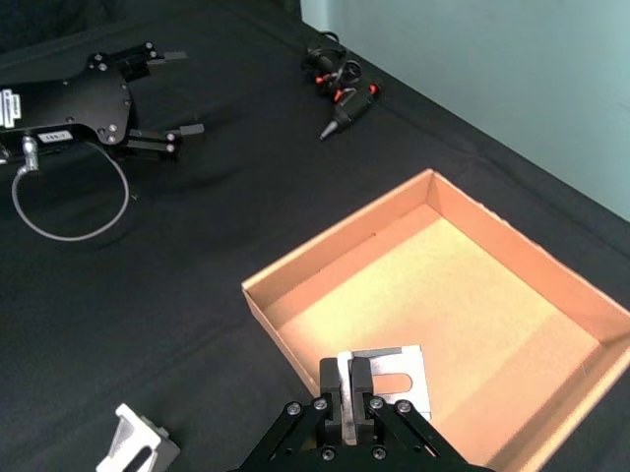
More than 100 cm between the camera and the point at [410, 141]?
No
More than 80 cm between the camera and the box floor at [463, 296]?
No
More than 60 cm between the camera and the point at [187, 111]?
No
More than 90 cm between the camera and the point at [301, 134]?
No
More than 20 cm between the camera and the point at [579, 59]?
Yes
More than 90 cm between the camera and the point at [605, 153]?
No
